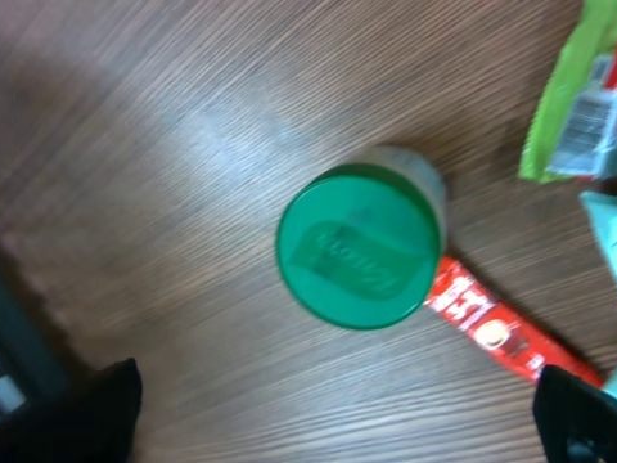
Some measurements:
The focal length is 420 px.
Operator: What's the z-distance of the surface at column 585, row 238 from the camera? Roughly is fine.
Robot: 8 inches
Operator: depth from camera for the surface at column 167, row 331
Roughly is fine.
Robot: 13 inches
Operator: The surface at column 469, row 149 and the surface at column 181, row 355: which of them is farther from the lens?
Robot: The surface at column 181, row 355
Operator: Let me know the depth of the surface at column 562, row 237. Roughly is fine.
Robot: 8 inches
